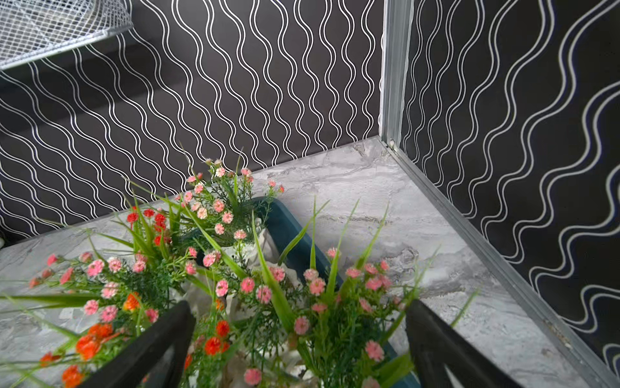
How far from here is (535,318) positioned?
0.775 feet

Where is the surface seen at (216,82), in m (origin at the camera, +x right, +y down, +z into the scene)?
(-0.168, -0.199, 0.430)

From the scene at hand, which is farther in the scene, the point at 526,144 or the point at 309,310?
the point at 526,144

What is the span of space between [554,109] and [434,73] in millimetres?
185

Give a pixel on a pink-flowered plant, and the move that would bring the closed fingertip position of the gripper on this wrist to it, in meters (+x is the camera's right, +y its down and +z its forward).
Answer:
[336,302], offset (0.023, 0.020, 0.052)

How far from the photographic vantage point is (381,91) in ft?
1.607

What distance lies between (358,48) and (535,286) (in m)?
0.443

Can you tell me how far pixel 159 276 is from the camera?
7.39 inches

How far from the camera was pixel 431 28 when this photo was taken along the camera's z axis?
1.094 ft

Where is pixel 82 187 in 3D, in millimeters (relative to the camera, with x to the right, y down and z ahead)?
(-512, -6, 507)

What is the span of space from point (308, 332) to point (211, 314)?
2.81 inches

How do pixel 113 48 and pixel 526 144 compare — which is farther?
pixel 113 48

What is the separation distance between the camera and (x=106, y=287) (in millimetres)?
171

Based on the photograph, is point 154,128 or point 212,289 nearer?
point 212,289

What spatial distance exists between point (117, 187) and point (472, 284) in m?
0.710

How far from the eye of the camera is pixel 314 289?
137mm

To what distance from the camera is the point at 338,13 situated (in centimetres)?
39.9

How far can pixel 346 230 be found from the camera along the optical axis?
36.4 cm
